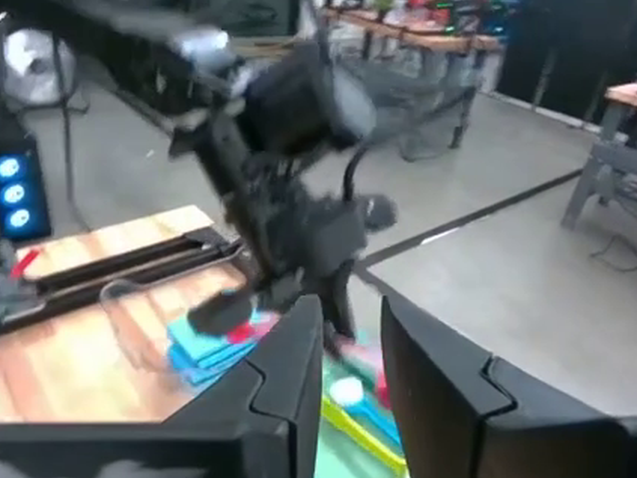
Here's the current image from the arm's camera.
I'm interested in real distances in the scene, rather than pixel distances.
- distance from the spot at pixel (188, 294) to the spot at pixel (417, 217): 2.268 meters
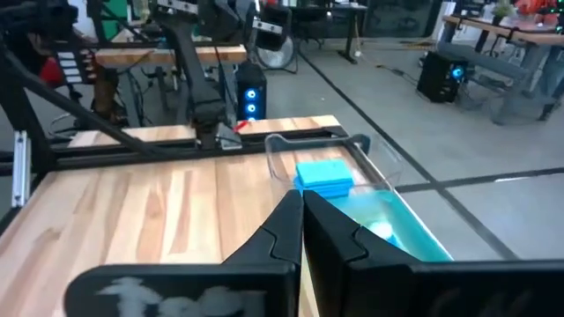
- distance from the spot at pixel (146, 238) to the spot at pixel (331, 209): 0.504 meters
